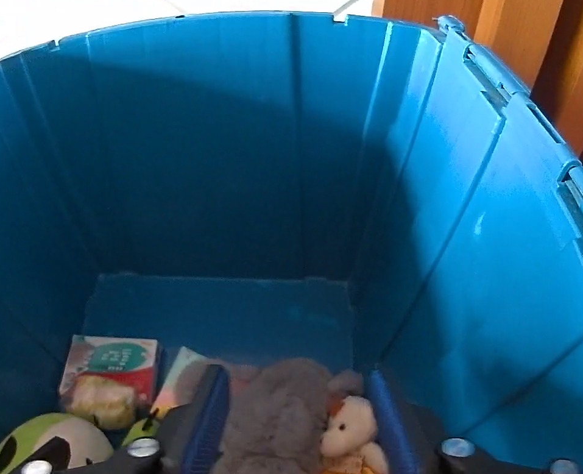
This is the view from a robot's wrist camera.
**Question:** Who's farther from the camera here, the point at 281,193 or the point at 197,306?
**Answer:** point at 197,306

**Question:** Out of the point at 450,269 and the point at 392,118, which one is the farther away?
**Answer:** point at 392,118

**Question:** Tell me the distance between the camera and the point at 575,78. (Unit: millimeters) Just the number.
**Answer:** 346

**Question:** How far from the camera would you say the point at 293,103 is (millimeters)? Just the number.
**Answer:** 283

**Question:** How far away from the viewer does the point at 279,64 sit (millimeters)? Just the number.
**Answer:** 260

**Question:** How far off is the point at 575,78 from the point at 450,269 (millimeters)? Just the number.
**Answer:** 388

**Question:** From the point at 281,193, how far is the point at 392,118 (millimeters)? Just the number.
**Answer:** 122

